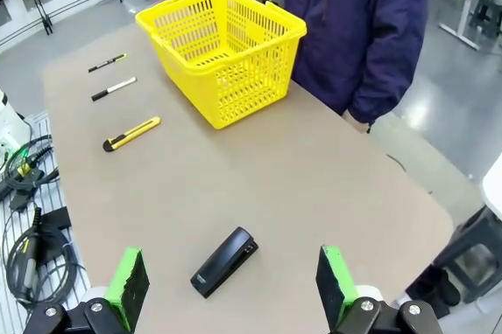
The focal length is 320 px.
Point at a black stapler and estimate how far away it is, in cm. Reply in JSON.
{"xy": [238, 246], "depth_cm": 45.0}
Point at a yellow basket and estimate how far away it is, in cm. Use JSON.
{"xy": [226, 46], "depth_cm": 85.9}
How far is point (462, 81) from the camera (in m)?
2.017
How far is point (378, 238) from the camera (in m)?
0.474
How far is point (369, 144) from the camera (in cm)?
60.2
